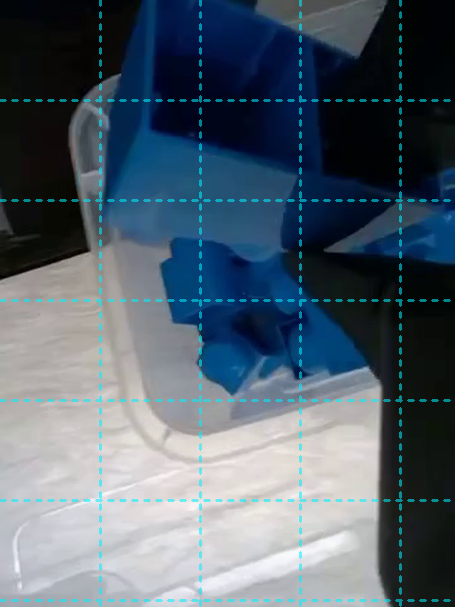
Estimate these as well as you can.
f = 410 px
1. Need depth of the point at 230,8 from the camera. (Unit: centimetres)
6.7
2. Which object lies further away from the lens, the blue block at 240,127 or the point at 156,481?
point at 156,481
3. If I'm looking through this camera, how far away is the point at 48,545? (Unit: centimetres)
30.5
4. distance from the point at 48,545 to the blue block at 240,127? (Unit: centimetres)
32.9
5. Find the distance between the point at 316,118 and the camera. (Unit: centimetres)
6.9
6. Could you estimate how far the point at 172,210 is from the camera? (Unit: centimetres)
7.8
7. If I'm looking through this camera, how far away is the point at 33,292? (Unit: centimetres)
34.5
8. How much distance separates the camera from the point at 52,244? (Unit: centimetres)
34.2
